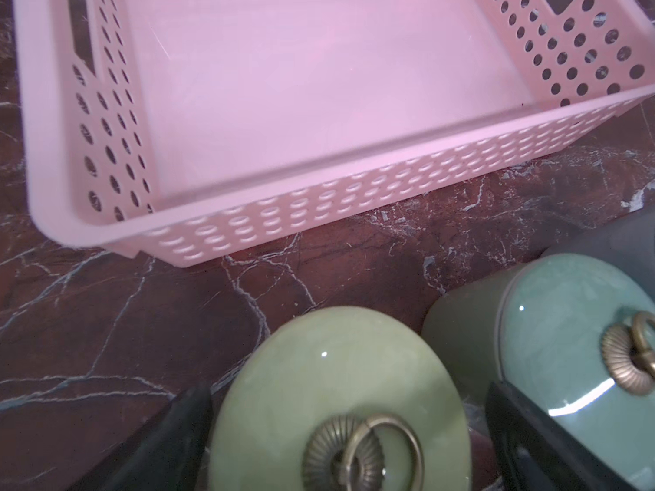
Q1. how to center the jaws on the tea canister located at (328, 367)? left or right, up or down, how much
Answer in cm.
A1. Left: 0.6 centimetres, up: 1.6 centimetres.

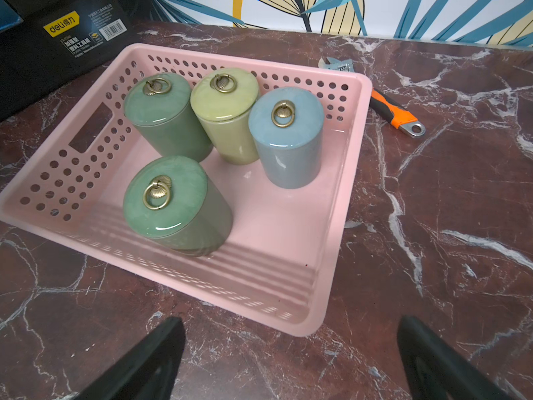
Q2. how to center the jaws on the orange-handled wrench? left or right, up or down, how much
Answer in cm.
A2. Right: 14.4 centimetres, up: 5.1 centimetres.

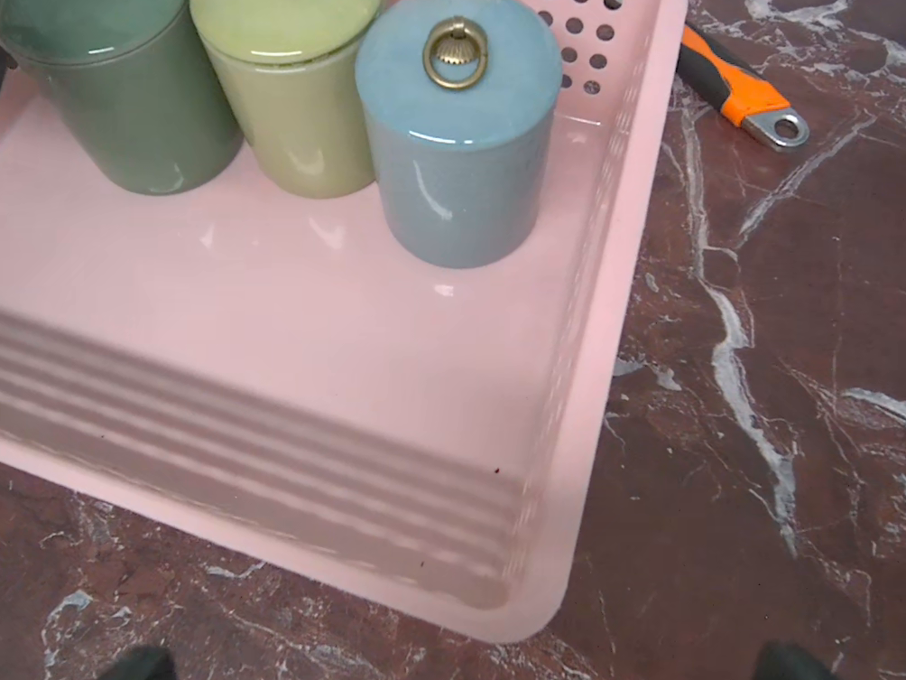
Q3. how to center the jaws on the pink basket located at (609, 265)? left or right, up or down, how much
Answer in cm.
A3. Right: 4.8 centimetres, up: 1.5 centimetres.

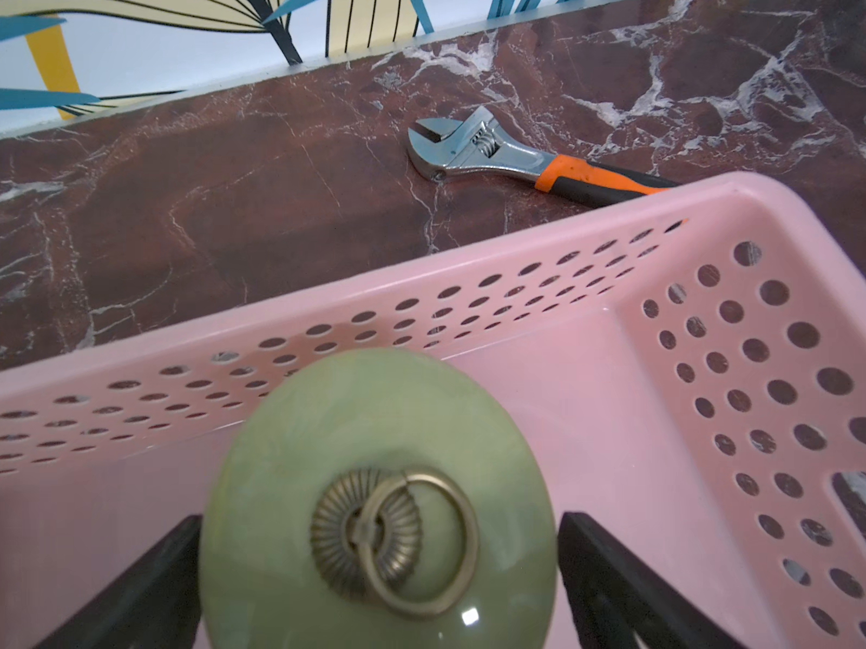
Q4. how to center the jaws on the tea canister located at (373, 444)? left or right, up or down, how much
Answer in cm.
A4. Left: 0.3 centimetres, up: 3.1 centimetres.

